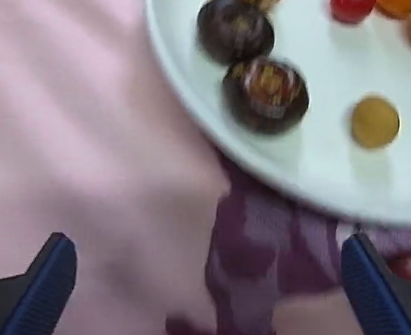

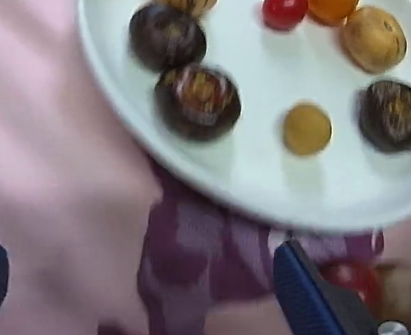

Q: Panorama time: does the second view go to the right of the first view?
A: yes
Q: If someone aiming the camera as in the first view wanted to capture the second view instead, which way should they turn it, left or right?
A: right
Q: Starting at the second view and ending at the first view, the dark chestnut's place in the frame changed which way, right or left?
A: right
